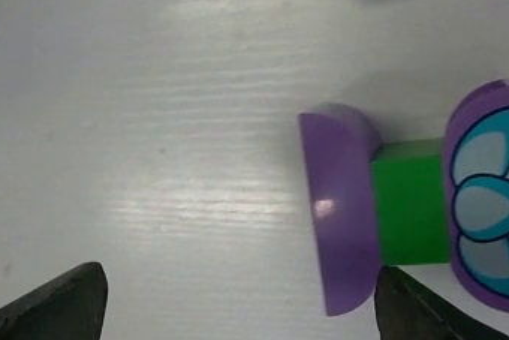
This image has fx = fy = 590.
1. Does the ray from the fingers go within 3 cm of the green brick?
No.
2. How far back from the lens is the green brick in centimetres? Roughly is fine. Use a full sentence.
In camera coordinates, the green brick has a depth of 17 cm.
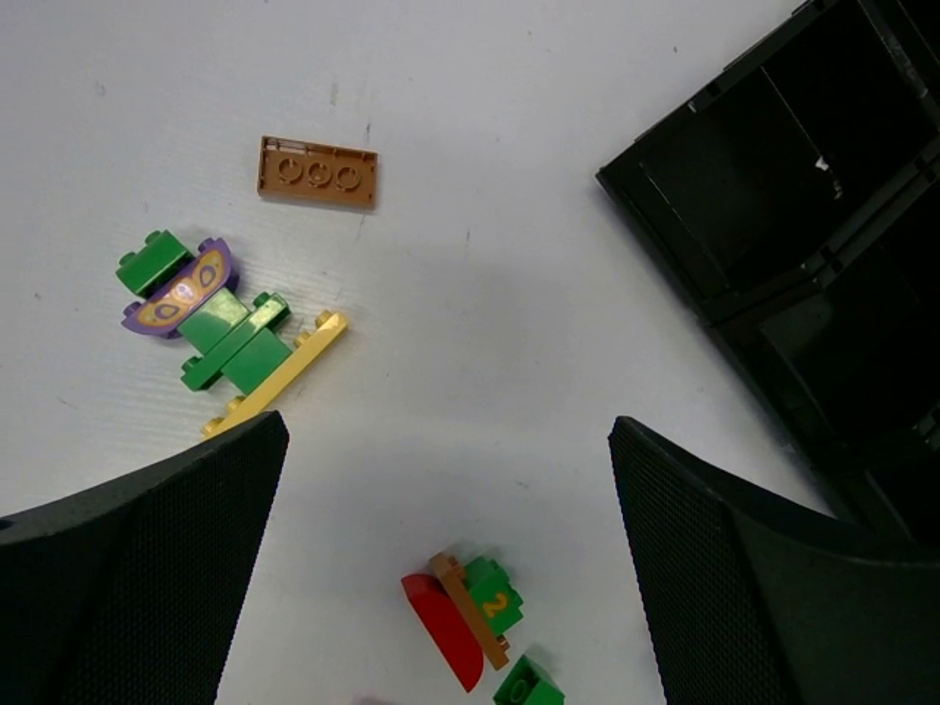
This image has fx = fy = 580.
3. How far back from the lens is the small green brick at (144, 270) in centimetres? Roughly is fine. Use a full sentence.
In camera coordinates, the small green brick at (144, 270) has a depth of 27 cm.
